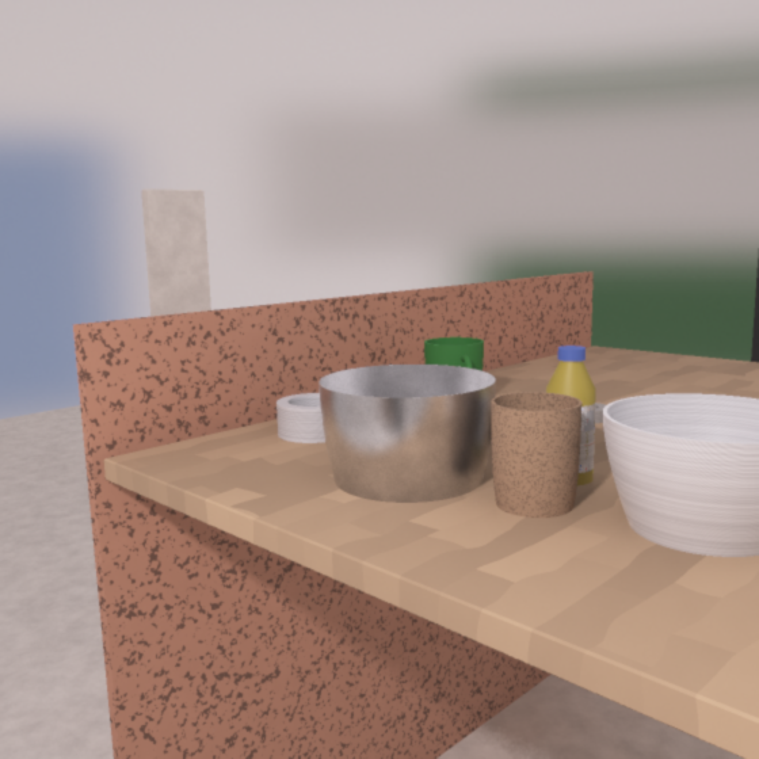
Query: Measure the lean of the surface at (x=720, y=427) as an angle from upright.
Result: 11 degrees
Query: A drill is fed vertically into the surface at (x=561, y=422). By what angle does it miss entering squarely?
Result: 90 degrees
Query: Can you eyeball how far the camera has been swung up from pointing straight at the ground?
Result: 79 degrees
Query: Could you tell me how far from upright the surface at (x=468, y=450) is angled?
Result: 8 degrees
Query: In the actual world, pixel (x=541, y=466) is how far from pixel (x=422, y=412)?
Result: 13.2 centimeters
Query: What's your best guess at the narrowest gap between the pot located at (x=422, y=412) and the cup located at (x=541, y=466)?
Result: 1.7 centimeters
